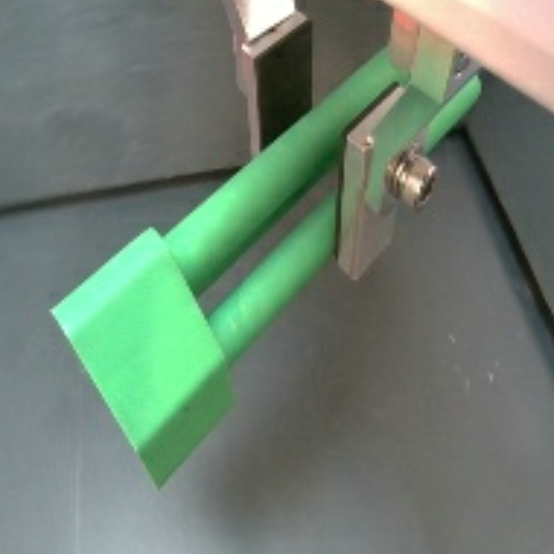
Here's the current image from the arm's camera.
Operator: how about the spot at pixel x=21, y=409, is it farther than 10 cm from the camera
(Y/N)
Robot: Y
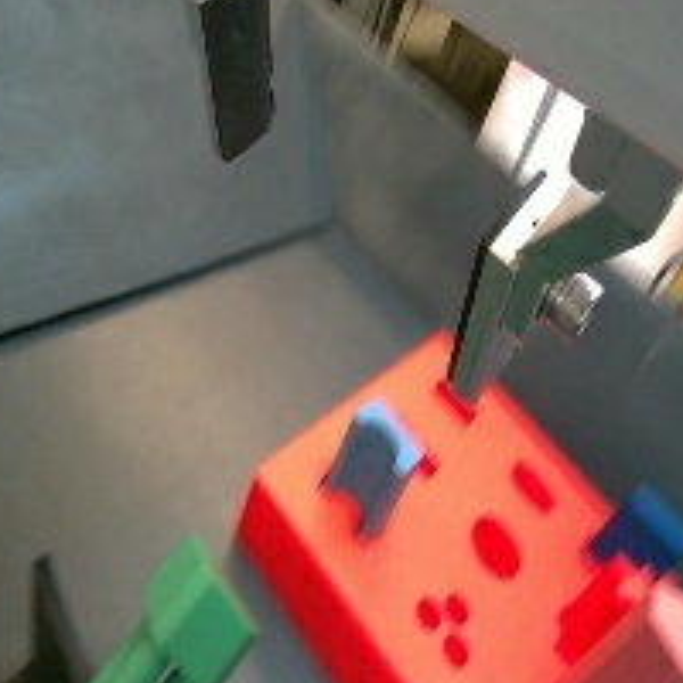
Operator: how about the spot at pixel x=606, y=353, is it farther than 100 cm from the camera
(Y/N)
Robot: N
